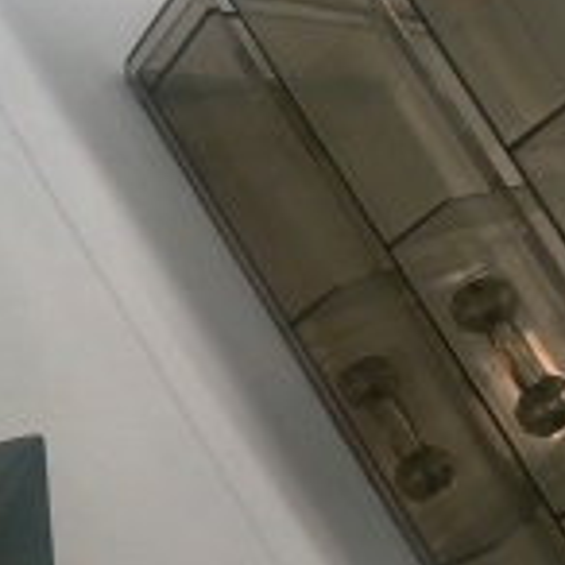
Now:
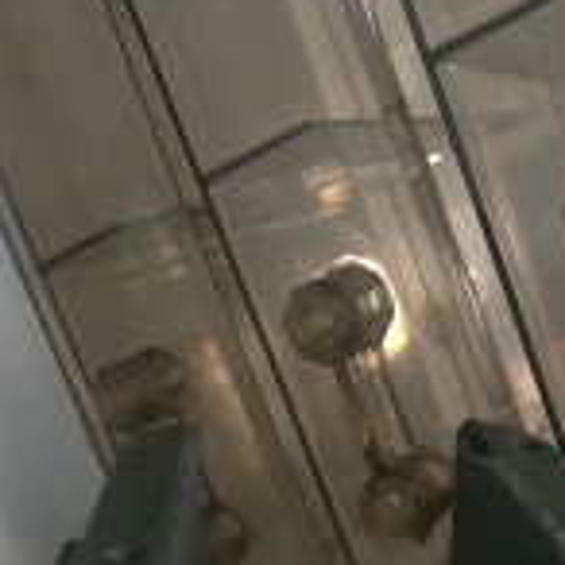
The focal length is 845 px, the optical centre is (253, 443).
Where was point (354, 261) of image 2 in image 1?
[489, 274]
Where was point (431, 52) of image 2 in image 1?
[509, 146]
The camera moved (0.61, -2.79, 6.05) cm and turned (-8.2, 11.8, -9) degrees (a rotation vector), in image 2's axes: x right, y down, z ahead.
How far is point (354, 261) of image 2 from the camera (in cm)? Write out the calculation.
Match in image 1: (489, 274)
Lens distortion: small
Corrected for the turn = (489, 274) rotated by (8.2, -11.8, 9) degrees = (347, 179)
Disparity in y = 179 - 261 = -82 px
Pixels from centre = 179 - 443 = -264 px
Depth = (focal length * move down - pixels from centre * move ahead) / disparity = (845 * (-2.79) - (-264) * 6.05) / (-82) = (-2357.55 - (-1597.2)) / (-82) = -760.35 / (-82) = 9.3 cm
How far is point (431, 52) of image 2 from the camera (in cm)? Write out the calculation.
Match in image 1: (509, 146)
Lens distortion: small
Corrected for the turn = (509, 146) rotated by (8.2, -11.8, 9) degrees = (390, 52)
Disparity in x = 390 - 431 = -41 px
Pixels from centre = 390 - 253 = 137 px
Depth = (focal length * move right - pixels from centre * move ahead) / disparity = (845 * 0.61 - 137 * 6.05) / (-41) = (515.45 - 828.85) / (-41) = -313.4 / (-41) = 7.6 cm
